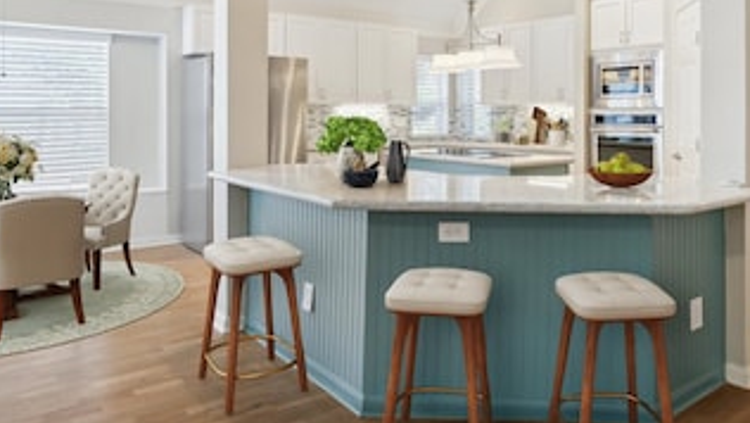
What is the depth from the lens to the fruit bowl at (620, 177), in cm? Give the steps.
Edge pixels: (588, 173), (650, 178)
True span across the view ≈ 28.4 cm
Span in pixels = √((650 − 588)² + (178 − 173)²) = 62 px
Focal length ≈ 660 px
Distance from the camera = focal length × true span / span in pixels = 660 × 28.4 / 62 = 302.3 cm
